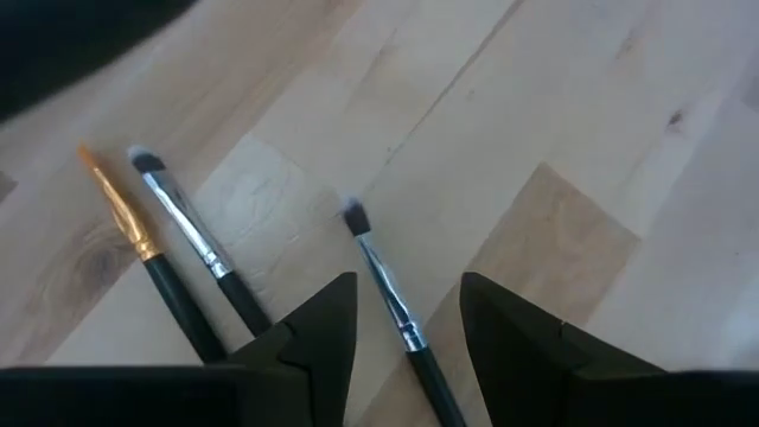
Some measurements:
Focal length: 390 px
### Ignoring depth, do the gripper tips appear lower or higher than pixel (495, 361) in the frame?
Higher

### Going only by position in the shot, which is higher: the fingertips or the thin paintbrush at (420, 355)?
The fingertips

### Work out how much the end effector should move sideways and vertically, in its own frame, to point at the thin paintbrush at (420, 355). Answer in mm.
2 millimeters to the right / 29 millimeters down

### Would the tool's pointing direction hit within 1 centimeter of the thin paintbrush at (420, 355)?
No

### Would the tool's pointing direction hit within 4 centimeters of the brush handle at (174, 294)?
No

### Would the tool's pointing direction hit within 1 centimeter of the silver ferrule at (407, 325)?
No

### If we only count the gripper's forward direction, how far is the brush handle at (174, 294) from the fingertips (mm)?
6 millimeters

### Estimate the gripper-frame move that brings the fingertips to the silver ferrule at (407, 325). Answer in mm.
2 millimeters to the left / 21 millimeters down / 10 millimeters forward

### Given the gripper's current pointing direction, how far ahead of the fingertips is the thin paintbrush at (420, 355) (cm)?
0.5 centimeters

